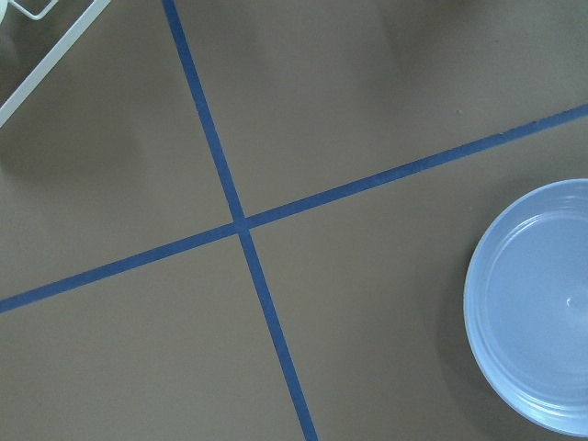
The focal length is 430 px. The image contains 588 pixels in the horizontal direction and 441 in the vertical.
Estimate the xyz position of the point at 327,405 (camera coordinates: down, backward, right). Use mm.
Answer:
(152, -356, 28)

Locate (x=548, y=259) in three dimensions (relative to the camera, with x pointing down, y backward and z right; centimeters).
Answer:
(3.1, -36.0, 21.4)

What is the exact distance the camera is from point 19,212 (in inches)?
14.17

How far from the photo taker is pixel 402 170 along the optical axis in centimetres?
36.6

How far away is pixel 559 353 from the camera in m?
0.358

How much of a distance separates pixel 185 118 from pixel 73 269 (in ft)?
0.520

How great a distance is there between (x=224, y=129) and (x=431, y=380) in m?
0.275

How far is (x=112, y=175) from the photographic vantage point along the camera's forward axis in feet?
1.188

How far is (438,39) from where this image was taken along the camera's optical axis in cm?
37.1

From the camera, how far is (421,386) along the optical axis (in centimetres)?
35.8

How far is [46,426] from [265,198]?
0.262 m

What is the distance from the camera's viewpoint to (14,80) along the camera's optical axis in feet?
1.188

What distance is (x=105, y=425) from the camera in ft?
1.157

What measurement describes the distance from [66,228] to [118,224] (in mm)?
44

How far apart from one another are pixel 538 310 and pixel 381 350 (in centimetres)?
13.7

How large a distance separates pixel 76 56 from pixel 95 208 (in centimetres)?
13.2

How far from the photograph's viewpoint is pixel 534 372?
0.358 m

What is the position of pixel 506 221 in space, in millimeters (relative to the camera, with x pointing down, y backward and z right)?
(-1, -356, 177)
